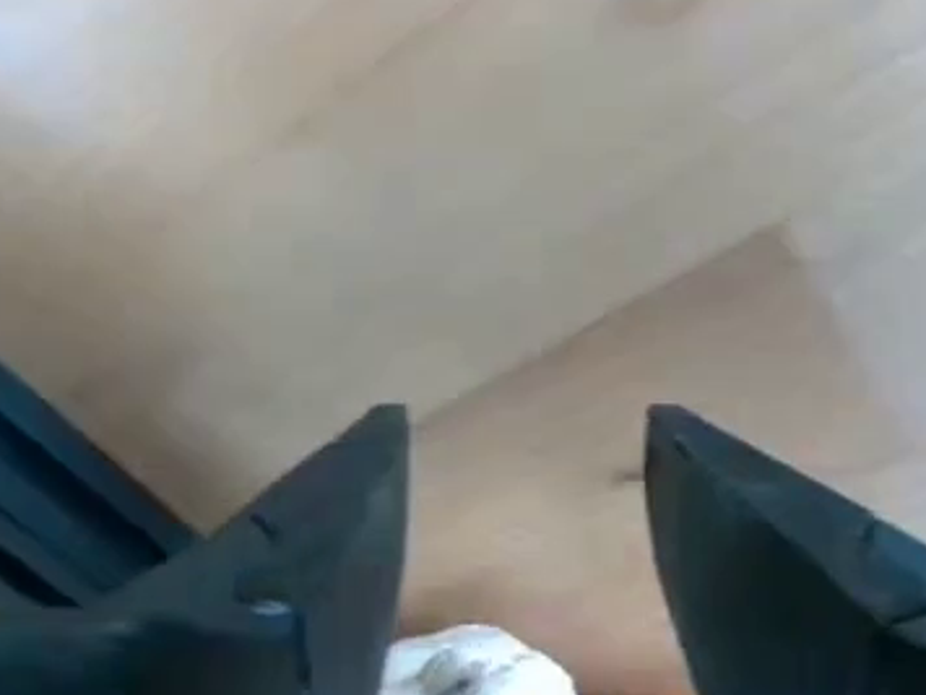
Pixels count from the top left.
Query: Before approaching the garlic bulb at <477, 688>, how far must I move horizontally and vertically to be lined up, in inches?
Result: 0.1 inches to the left / 1.8 inches down.
